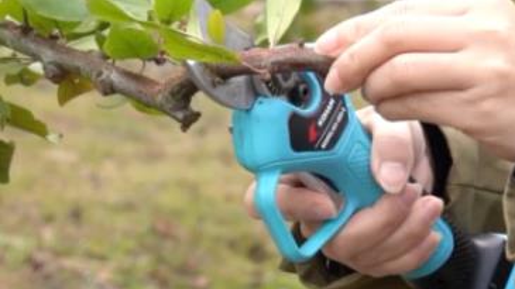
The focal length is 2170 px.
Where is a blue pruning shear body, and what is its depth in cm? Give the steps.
Pixel: (301, 148)
Edge pixels: (196, 2), (414, 278)
Size in the image = sqrt((414 - 196)^2 + (278 - 2)^2) = 352 px
True size: about 21.0 cm
Depth = focal length * true size / size in the image = 2170 * 21.0 / 352 = 129.5 cm
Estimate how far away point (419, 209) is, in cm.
139.2
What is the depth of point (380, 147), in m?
1.36
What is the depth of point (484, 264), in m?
1.46
